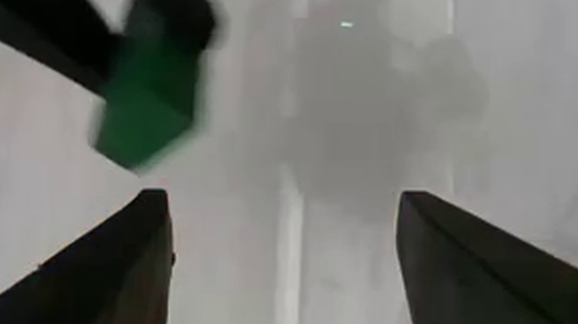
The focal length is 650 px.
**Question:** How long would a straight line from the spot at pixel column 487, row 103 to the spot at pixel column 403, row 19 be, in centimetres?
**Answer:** Close to 4.8 cm.

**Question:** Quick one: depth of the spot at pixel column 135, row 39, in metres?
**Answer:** Depth: 0.152 m.

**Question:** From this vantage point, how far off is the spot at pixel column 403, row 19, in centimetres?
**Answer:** That's 26.8 cm.

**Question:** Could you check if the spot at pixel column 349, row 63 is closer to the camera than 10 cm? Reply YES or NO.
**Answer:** NO.

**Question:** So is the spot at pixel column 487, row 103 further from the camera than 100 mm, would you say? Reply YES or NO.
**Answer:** YES.

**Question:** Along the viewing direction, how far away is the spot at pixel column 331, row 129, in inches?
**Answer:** The camera is 10.6 in from the spot at pixel column 331, row 129.

